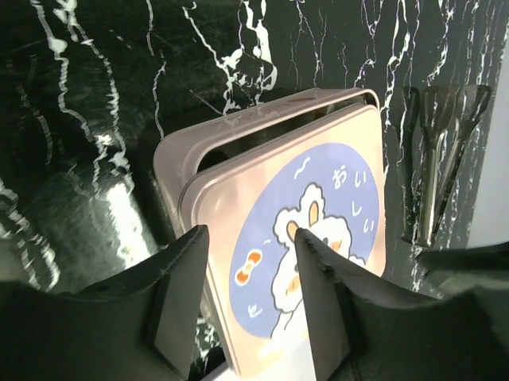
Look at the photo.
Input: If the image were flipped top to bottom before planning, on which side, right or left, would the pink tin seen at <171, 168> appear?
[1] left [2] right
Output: 1
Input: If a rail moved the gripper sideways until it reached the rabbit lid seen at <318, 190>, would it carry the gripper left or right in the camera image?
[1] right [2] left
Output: 1
